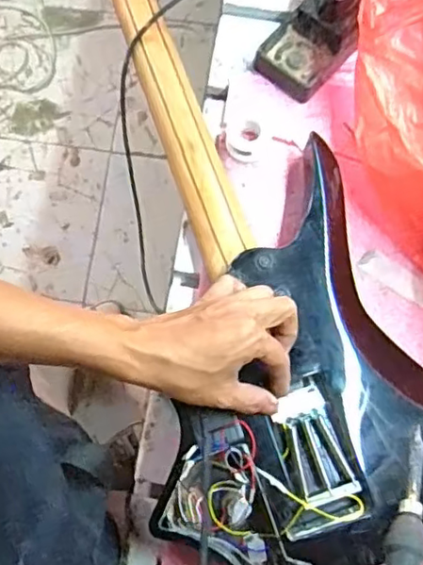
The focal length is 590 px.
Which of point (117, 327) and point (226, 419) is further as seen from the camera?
point (226, 419)

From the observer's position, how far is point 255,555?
0.467 metres

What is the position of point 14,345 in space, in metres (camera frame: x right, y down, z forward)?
(-0.137, 0.044, 0.397)

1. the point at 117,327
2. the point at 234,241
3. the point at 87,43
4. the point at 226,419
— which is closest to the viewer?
the point at 117,327

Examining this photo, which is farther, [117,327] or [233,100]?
[233,100]

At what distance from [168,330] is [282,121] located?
0.290 m

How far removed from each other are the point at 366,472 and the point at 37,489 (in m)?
0.269

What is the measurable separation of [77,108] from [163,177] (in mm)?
287

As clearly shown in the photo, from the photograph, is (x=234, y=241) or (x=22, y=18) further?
(x=22, y=18)

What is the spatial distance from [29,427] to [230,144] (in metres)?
0.351

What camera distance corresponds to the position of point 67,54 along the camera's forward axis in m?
1.556

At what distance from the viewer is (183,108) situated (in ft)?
2.022

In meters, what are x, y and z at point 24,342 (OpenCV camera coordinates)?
(-0.129, 0.042, 0.398)

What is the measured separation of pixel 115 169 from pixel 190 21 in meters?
0.445

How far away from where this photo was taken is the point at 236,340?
437mm

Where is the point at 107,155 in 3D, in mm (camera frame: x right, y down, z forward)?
(-263, -312, 1497)

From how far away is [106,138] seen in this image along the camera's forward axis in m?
1.511

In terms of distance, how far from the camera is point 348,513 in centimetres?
47.9

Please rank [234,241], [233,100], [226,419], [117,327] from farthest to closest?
1. [233,100]
2. [234,241]
3. [226,419]
4. [117,327]

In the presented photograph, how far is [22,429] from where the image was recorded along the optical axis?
15.75 inches

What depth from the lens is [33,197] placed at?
146.1cm

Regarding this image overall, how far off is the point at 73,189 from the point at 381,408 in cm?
112.9

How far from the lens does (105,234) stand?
4.746 ft
